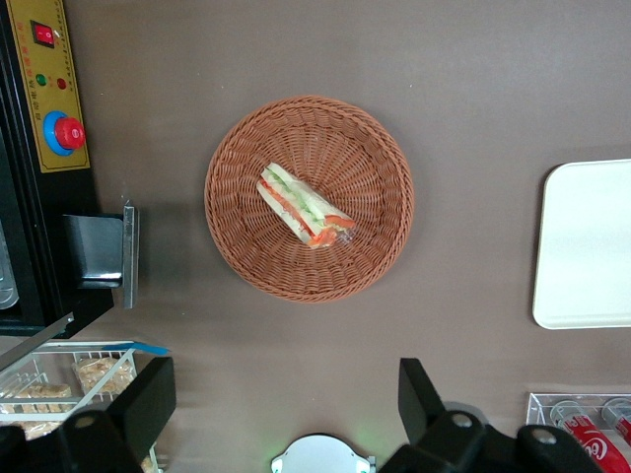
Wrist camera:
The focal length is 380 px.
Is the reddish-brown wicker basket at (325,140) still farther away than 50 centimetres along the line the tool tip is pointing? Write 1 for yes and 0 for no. 0
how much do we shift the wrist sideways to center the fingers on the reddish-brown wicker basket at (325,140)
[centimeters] Right by 2.5 centimetres.
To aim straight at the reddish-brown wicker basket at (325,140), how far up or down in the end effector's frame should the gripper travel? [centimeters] Up by 13.1 centimetres.
